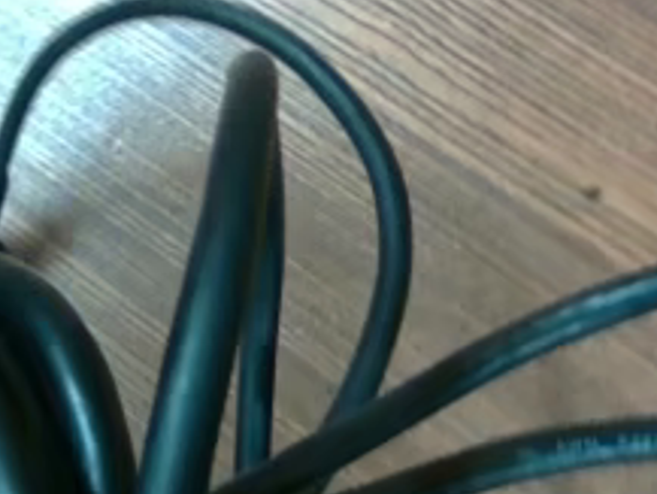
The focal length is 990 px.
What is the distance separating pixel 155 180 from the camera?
0.27 meters

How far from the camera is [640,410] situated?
257mm

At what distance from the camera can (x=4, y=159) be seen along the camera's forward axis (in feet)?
0.90

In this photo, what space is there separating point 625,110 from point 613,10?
0.03m

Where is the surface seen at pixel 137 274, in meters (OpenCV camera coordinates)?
(-0.053, 0.008, 0.269)

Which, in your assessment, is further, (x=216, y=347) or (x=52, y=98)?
(x=52, y=98)

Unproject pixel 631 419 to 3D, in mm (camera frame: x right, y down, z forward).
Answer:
(66, 39, 238)

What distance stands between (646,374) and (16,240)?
0.17 meters

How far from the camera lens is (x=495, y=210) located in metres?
0.26

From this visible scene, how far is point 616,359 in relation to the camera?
258 millimetres

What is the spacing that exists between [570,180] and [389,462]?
83mm

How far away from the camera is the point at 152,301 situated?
0.27 metres

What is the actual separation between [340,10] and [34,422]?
0.668ft

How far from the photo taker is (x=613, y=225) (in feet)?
0.85

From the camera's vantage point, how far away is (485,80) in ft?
0.87

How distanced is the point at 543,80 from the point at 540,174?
0.02 metres

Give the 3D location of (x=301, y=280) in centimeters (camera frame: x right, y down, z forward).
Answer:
(-0.8, 0.9, 26.6)

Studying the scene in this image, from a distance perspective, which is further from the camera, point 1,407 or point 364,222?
point 364,222

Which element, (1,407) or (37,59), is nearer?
(1,407)

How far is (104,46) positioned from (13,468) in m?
0.21

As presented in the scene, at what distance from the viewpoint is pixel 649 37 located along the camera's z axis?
263 millimetres
